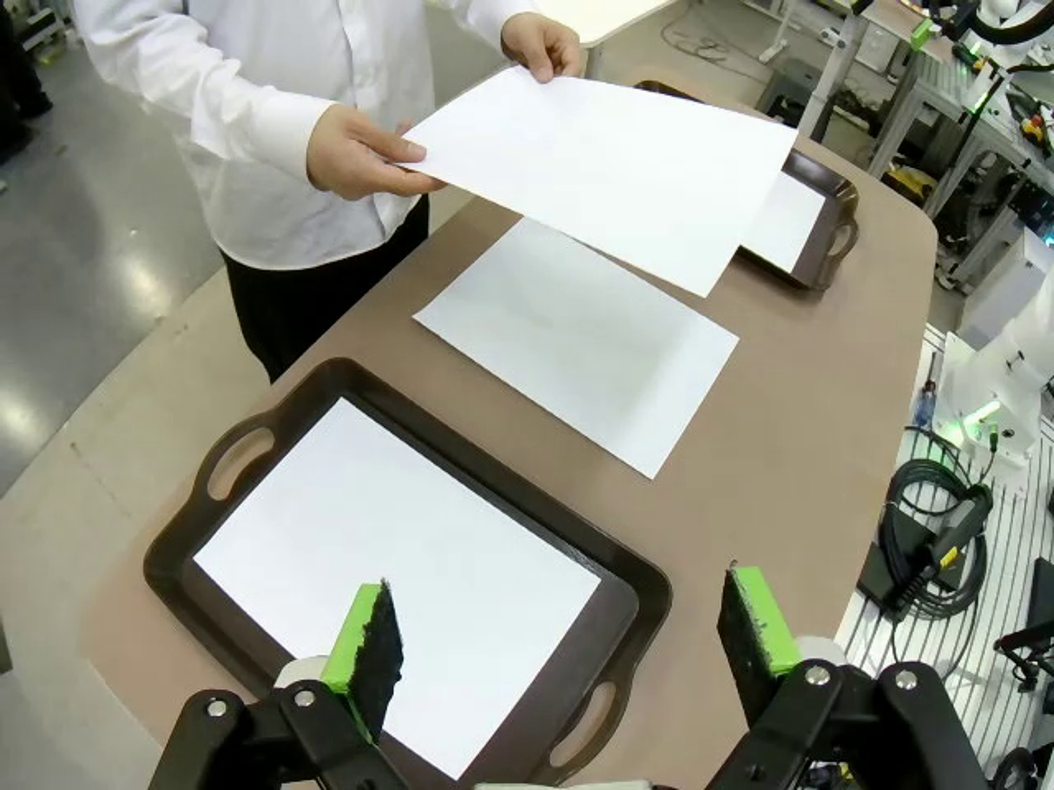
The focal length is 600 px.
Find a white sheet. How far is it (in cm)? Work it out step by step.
Position in the image: (568, 328)
Endpoints: (476, 263), (696, 410)
Apparent size = √((696 - 476)² + (410 - 263)²) = 265 px
True size ≈ 29.1 cm
Depth = focal length × true size / apparent size = 600 × 29.1 / 265 = 65.9 cm
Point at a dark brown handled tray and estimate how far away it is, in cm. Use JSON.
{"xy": [610, 637], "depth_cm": 47.5}
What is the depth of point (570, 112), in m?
0.478
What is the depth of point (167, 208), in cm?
184.2
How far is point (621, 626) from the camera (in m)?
0.481
